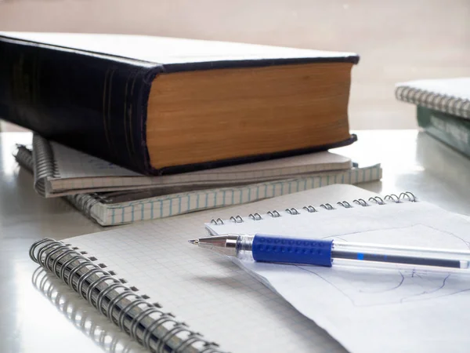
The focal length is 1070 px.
the spot at pixel (245, 132) distance from viewpoint (meters): 0.647
range the metal spiral coil near (325, 205) to the blue rubber grip near (291, 250) (meters): 0.094
sensor-to-metal spiral coil near (325, 205) distance (meters): 0.574
the spot at pixel (245, 132) → the spot at pixel (195, 280) length (meters): 0.178
point-to-point distance the spot at pixel (137, 83)–the spot at pixel (86, 93) (meters): 0.069
camera distance difference the spot at pixel (137, 83) vs the spot at pixel (195, 280) (meters): 0.098
depth of the blue rubber grip near (291, 250) (meters): 0.484
